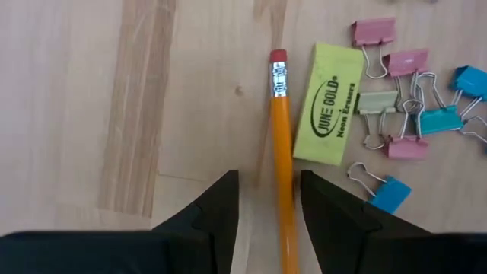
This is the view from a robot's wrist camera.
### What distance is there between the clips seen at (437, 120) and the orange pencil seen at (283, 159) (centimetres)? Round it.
6 cm.

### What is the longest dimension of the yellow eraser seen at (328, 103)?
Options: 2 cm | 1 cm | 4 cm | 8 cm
4 cm

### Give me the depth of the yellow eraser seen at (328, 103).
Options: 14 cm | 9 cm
9 cm

